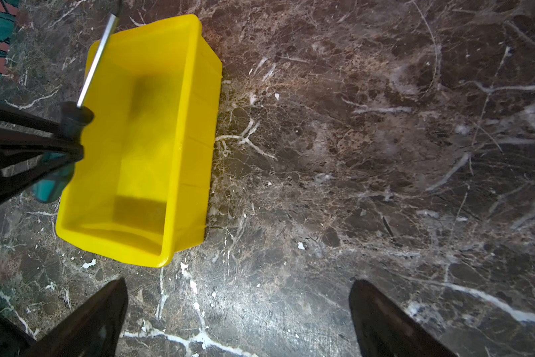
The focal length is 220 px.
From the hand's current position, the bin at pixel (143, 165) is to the left.
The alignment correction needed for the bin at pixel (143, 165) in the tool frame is 131 mm left and 58 mm down.
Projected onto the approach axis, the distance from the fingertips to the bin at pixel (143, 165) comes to 213 mm.
